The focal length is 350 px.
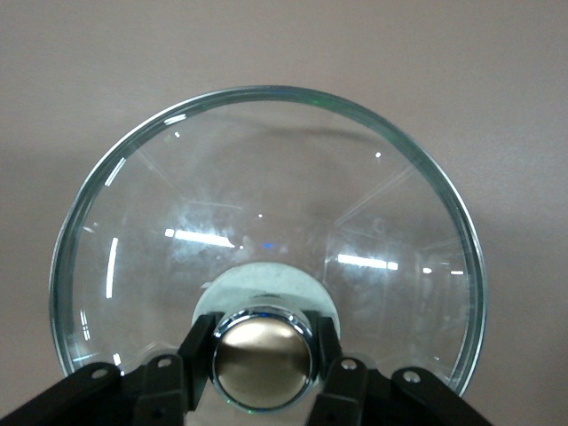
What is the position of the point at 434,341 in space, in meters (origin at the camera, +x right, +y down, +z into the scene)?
(0.112, 0.095, 0.260)

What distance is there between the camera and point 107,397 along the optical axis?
10.3 cm

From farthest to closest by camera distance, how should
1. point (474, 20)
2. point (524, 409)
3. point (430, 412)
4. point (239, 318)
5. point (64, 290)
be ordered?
point (524, 409) → point (474, 20) → point (64, 290) → point (239, 318) → point (430, 412)

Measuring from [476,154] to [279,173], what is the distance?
0.500 ft

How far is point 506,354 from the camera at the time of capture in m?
0.278

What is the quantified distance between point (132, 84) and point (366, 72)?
7.08 inches

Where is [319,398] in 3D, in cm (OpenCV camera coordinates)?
(0.9, 4.9, 9.1)

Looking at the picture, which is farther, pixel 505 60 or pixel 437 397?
pixel 505 60

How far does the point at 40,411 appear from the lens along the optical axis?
9.0 centimetres

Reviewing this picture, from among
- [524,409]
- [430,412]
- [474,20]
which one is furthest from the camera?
[524,409]

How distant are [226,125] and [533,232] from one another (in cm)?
25.2

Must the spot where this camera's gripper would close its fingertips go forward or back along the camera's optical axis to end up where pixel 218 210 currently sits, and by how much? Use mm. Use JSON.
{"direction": "forward", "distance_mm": 97}

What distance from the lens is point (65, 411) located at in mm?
90

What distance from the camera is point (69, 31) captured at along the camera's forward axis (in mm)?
262

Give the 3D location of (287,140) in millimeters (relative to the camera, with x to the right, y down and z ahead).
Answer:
(1, -57, 260)

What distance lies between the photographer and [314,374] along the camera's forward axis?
0.140m

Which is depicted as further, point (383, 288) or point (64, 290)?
point (383, 288)

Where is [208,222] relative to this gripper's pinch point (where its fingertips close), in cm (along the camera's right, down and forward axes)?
(-4.9, -5.8, 9.7)

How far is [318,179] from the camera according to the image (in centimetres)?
26.2

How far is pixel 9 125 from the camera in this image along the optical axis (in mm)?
271

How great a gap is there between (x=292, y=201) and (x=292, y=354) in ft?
0.476

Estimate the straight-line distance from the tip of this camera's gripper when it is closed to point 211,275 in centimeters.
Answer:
11.2

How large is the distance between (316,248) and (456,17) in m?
0.202

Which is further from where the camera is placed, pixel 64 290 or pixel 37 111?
pixel 37 111

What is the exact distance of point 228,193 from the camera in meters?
0.260

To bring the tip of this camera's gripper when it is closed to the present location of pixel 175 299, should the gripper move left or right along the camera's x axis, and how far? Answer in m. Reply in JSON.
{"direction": "left", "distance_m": 0.076}

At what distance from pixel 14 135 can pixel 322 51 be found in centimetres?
25.1
